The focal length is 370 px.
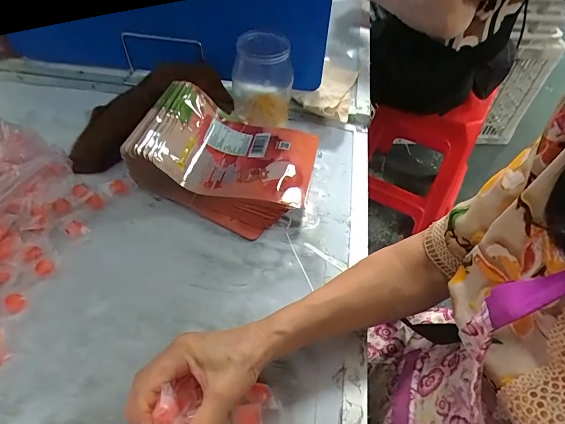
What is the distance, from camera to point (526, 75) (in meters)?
1.427

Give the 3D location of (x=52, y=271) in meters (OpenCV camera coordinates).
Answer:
(-0.278, 0.072, 0.445)

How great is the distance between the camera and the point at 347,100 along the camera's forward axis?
654mm

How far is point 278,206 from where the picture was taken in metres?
0.486

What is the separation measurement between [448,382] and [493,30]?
0.748 metres

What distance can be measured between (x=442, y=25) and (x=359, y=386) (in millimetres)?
643

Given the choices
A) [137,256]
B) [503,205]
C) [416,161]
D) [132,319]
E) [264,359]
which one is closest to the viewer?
[503,205]

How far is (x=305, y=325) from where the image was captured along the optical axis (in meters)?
0.354

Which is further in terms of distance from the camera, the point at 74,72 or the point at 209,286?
the point at 74,72

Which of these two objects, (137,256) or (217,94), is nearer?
(137,256)

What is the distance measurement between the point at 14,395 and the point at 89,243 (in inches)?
7.11

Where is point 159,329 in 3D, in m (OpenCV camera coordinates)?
(-0.139, 0.132, 0.414)

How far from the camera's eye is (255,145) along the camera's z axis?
560mm

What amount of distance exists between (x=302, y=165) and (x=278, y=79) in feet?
0.589

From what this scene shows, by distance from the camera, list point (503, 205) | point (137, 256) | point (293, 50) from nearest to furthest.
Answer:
point (503, 205) < point (137, 256) < point (293, 50)

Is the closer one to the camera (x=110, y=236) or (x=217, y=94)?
(x=110, y=236)

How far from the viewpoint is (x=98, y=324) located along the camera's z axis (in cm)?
41.4

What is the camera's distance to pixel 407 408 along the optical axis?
368 millimetres

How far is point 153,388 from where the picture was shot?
30.1 centimetres

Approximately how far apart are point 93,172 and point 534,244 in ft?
1.819

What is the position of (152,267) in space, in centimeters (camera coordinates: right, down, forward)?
(-16.6, 7.1, 46.8)

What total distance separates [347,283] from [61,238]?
36.7 cm

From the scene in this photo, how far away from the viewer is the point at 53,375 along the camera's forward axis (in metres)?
0.376
